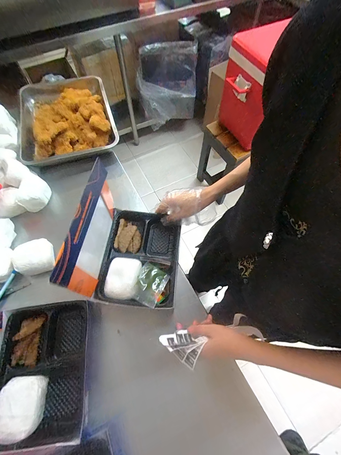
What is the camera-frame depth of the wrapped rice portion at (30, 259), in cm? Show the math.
Edges: (11, 257), (54, 257)
Real size across the view ≈ 10.0 cm
Size in pixels = 54 - 11 = 43 px
Focal length ≈ 210 px
Distance from the camera = focal length · real size / size in pixels = 210 · 10.0 / 43 = 48.8 cm
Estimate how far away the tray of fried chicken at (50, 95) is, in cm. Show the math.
Edges: (18, 135), (119, 135)
Real size across the view ≈ 33.4 cm
Size in pixels = 119 - 18 = 101 px
Distance from the camera = focal length · real size / size in pixels = 210 · 33.4 / 101 = 69.4 cm
